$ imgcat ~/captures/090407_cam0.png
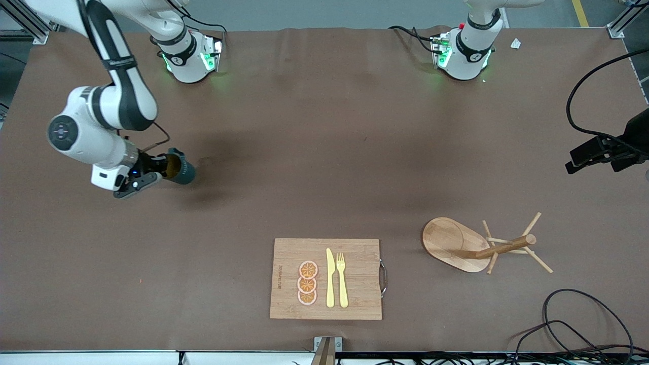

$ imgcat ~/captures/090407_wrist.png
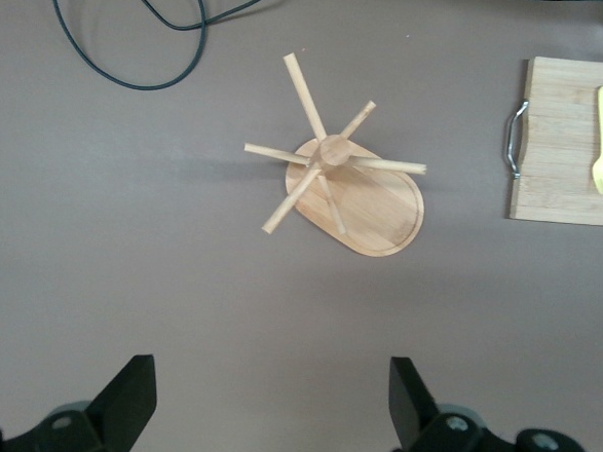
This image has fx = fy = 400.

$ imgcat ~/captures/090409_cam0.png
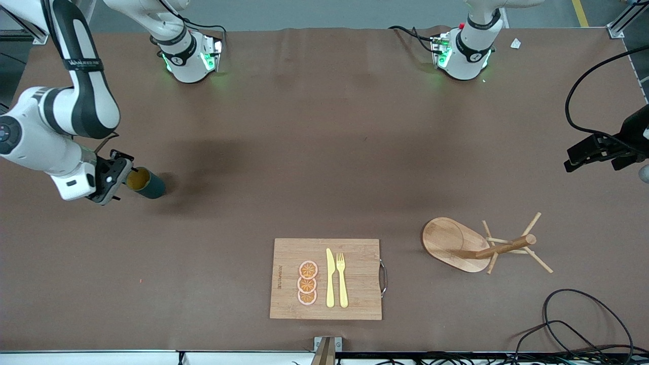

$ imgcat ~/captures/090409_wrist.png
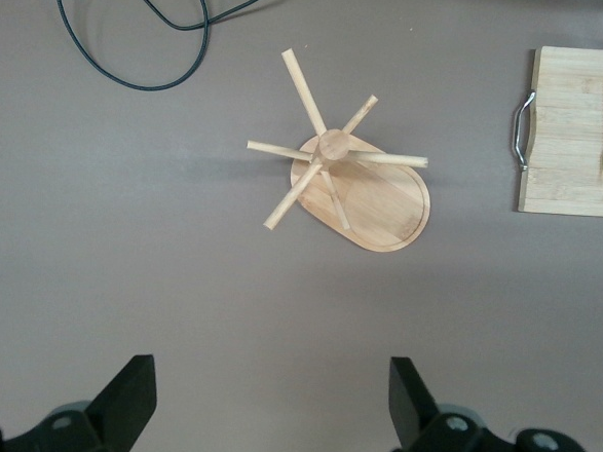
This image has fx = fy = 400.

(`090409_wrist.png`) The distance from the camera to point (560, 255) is 61.3 cm.
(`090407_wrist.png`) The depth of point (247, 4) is 57.1 cm.
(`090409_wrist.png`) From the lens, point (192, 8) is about 57.4 cm away.
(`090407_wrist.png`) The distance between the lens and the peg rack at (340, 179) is 59.2 cm.
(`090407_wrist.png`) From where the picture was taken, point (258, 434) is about 62.6 cm away.
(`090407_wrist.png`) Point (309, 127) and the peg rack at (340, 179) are 8.9 cm apart.
